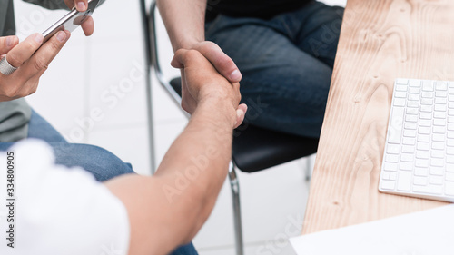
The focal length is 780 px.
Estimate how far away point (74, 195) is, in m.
1.421
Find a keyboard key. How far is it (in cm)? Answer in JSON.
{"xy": [396, 125], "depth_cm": 174.5}
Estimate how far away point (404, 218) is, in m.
1.583
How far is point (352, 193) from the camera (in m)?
1.634
